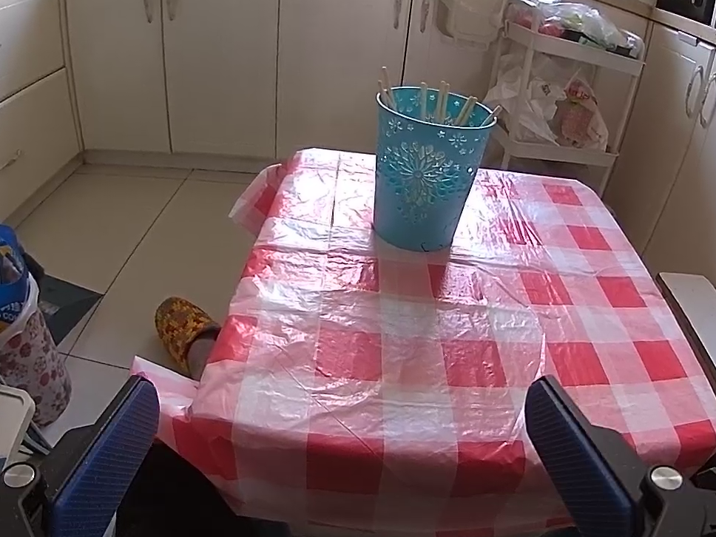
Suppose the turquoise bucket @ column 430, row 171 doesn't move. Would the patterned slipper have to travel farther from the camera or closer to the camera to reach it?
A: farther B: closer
B: closer
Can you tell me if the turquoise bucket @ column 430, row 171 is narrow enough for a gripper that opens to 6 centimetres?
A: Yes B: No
B: No
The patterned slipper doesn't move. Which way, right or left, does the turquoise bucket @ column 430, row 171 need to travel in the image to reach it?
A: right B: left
B: left
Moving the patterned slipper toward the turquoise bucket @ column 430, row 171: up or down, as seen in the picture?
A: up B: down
A: up
